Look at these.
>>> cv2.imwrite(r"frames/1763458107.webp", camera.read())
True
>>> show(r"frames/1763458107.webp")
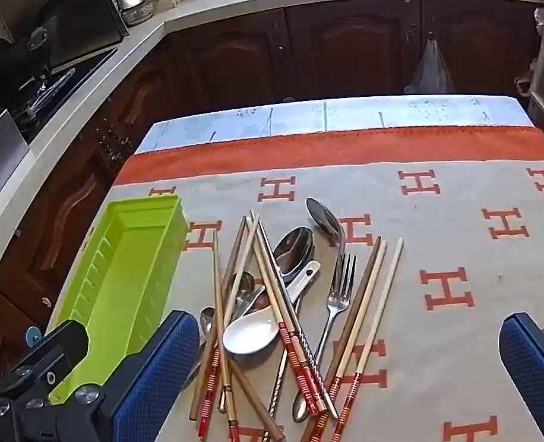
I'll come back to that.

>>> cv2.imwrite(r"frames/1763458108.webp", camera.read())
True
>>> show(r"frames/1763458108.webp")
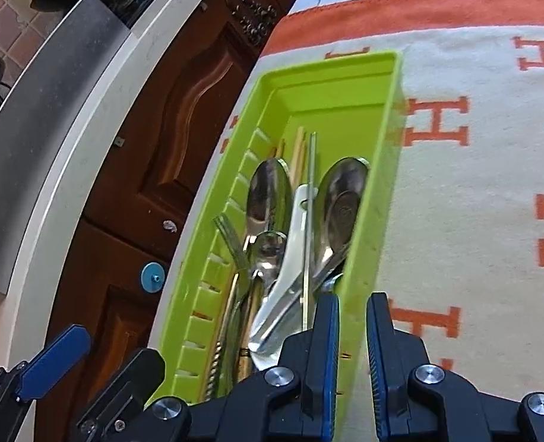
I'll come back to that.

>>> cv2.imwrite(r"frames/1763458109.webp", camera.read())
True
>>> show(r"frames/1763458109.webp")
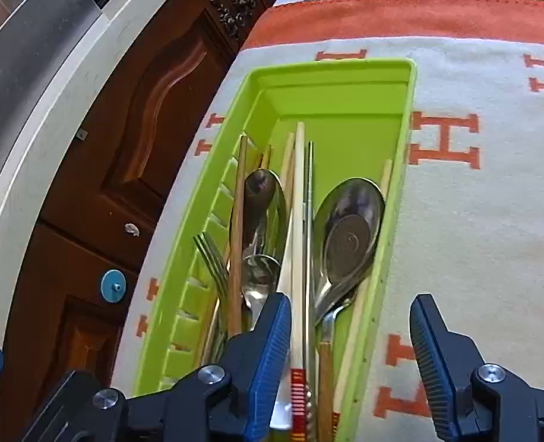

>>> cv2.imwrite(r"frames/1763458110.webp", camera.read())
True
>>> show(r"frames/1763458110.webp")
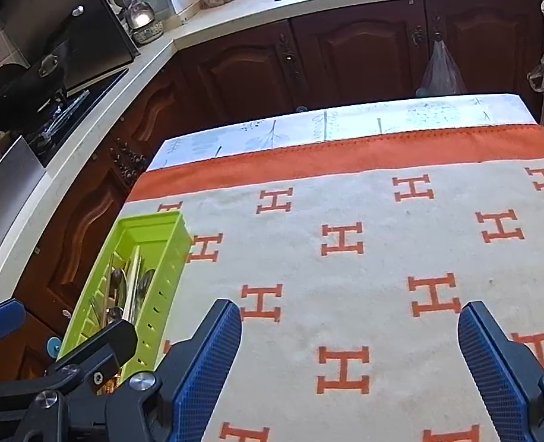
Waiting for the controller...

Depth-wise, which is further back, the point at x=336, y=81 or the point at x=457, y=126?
point at x=336, y=81
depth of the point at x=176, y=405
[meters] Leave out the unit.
0.078
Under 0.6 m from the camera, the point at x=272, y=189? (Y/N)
Y
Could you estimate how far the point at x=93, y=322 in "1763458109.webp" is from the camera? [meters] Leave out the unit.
0.361
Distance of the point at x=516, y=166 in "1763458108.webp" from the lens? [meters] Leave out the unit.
0.182
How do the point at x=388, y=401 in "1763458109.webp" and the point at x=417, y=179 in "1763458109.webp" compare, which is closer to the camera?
point at x=388, y=401 in "1763458109.webp"
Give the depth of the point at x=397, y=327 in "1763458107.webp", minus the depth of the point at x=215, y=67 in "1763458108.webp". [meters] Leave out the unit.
-0.206
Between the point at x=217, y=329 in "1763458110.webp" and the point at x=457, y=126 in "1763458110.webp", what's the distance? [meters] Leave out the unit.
0.490
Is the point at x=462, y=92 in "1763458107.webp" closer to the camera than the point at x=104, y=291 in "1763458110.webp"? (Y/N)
N
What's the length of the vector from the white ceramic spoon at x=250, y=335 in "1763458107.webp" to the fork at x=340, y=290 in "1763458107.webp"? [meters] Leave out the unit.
0.094
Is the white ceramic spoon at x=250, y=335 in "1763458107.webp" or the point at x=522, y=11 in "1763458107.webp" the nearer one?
white ceramic spoon at x=250, y=335 in "1763458107.webp"
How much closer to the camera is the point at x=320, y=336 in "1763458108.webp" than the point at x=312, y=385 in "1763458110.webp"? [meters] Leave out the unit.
0.200
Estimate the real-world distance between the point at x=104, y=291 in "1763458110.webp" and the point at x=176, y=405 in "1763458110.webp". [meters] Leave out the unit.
0.415
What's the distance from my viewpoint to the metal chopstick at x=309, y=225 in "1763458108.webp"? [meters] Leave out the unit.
0.221
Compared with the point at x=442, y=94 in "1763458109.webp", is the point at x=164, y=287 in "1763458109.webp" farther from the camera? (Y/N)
N
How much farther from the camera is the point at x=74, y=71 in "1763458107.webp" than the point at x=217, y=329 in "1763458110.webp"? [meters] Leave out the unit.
0.688
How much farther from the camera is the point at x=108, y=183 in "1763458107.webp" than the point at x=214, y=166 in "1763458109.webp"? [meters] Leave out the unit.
0.509
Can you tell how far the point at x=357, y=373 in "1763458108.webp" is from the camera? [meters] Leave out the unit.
0.188
